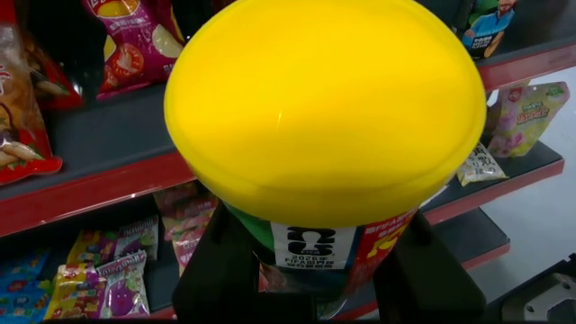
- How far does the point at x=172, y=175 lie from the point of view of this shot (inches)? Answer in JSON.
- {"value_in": 13.8}
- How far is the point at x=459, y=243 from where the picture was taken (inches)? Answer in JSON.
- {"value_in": 44.4}
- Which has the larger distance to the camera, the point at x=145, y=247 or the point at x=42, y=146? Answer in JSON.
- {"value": "point at x=145, y=247"}
